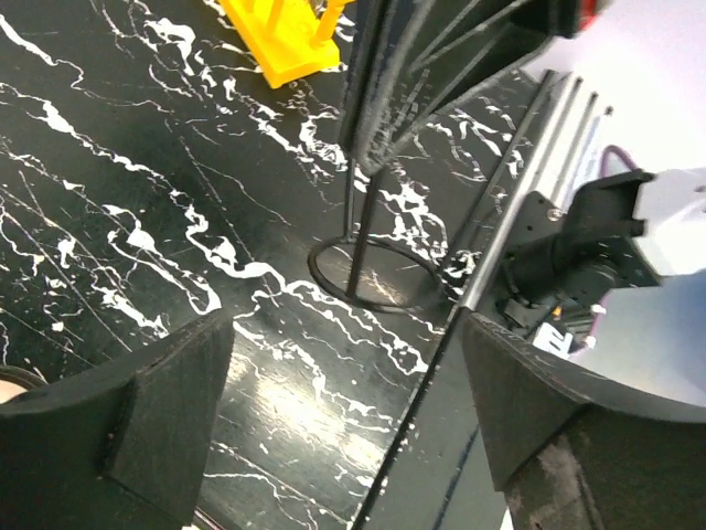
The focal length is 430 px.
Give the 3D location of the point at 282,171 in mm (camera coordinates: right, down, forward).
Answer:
(-63, -86, 378)

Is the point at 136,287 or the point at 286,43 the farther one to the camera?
the point at 286,43

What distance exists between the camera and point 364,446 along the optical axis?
348 mm

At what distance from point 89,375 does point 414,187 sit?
1.224 feet

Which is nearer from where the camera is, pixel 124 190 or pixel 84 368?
pixel 84 368

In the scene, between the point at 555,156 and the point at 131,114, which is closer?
the point at 131,114

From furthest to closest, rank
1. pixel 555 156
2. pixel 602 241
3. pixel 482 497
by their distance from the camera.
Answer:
1. pixel 555 156
2. pixel 482 497
3. pixel 602 241

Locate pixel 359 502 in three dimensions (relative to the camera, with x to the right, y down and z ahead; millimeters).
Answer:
(4, 184, 336)

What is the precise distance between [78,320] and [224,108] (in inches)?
8.11

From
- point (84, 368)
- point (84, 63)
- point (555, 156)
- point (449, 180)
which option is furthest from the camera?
point (555, 156)

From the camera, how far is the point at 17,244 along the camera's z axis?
11.45 inches

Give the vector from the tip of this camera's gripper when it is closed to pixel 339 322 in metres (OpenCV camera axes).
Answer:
(-0.011, 0.026, 0.216)

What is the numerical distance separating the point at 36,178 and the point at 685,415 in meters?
0.38

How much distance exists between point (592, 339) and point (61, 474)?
1.648ft

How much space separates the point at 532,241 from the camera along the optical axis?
0.42 meters

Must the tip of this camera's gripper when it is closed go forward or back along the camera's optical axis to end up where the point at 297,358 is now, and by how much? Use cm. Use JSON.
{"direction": "forward", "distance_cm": 19.5}

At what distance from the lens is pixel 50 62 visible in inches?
12.86

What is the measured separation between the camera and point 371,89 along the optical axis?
0.14 metres

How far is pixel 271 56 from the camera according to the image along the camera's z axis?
385mm

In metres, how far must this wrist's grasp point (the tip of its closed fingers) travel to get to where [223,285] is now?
0.21

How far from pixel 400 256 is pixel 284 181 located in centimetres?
12.6

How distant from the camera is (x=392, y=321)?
38.4 centimetres

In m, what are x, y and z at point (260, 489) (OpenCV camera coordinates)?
(-0.068, 0.161, 0.312)

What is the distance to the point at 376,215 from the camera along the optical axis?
403 millimetres

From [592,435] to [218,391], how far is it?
0.10m

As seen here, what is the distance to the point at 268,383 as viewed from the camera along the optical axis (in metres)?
0.33

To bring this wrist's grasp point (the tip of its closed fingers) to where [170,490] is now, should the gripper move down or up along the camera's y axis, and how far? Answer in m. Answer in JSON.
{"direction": "down", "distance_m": 0.032}
